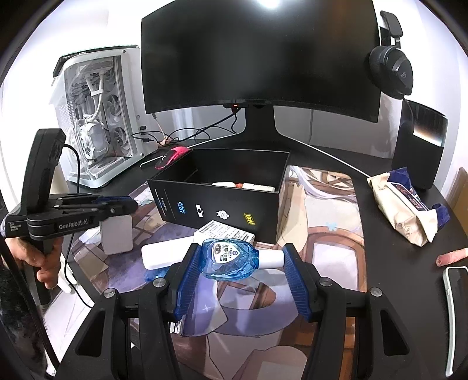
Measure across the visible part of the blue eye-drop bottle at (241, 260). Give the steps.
Physical span ~ 2.6 cm
Edges: (241, 240), (241, 279)
Span in pixels = 279 - 240 = 39 px
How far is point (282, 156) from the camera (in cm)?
25.8
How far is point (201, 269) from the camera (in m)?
0.109
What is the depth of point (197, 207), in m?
0.214
